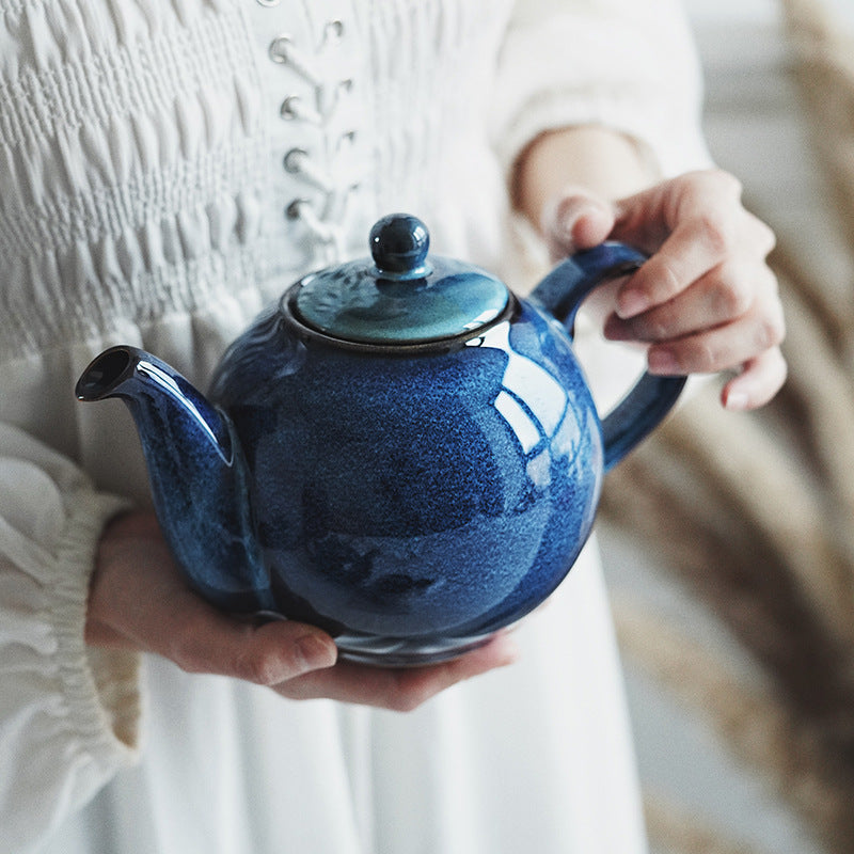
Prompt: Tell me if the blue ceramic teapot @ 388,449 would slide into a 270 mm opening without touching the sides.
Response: yes

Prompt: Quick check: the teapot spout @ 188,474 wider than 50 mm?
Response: no

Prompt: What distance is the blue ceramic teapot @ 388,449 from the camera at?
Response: 545 mm

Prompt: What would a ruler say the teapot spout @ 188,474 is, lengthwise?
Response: 106 mm

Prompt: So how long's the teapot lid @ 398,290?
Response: 77 mm

